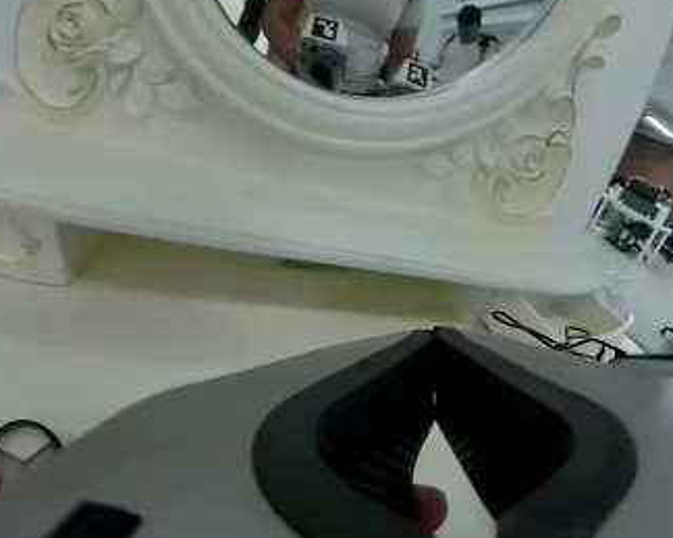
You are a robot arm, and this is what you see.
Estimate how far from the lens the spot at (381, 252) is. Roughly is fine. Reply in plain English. Roughly 257 millimetres from the viewpoint.
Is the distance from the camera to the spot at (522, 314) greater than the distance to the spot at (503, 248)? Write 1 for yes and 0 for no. 0
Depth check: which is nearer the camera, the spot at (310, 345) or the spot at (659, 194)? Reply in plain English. The spot at (310, 345) is closest.
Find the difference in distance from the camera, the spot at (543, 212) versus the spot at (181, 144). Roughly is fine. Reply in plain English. Roughly 84 millimetres farther from the camera.
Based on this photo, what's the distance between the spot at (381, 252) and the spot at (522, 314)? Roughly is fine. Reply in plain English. About 155 millimetres.
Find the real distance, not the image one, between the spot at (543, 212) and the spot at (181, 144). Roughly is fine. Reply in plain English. I'd say 448 millimetres.
